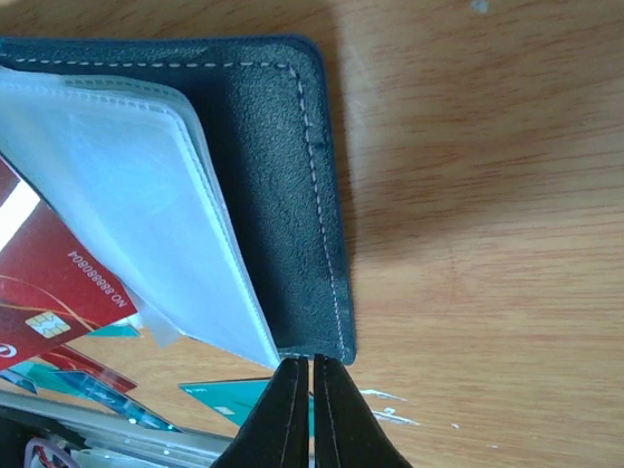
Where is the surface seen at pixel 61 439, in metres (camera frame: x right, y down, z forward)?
(-0.268, 0.220, 0.468)

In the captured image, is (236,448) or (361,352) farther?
(361,352)

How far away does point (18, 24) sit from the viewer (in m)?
0.08

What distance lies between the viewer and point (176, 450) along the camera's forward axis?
359mm

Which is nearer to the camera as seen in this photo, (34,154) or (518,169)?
(518,169)

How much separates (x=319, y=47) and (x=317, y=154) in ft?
0.06

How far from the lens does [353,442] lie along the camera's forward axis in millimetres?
60

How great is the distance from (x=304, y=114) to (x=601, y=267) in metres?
0.06

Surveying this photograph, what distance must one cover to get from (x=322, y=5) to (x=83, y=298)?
11.0 centimetres

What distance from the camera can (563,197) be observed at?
2.84 inches

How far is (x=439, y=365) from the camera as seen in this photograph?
0.414 feet

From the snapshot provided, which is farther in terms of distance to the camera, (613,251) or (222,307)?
(222,307)

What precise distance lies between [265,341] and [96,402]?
271 mm

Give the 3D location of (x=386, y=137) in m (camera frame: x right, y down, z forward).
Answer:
(0.013, -0.016, 0.074)

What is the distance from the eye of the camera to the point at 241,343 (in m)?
0.13

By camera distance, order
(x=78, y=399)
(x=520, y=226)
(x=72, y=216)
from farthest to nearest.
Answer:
(x=78, y=399)
(x=72, y=216)
(x=520, y=226)

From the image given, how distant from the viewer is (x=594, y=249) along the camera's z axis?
78 mm

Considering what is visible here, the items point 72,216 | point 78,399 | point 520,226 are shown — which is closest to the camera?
point 520,226

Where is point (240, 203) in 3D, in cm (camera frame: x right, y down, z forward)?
(-1.4, -0.6, 8.9)

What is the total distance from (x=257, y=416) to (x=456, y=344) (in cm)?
6.6

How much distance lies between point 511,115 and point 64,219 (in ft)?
0.34

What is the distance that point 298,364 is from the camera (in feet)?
0.29

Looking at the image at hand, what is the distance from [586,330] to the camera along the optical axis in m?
0.10
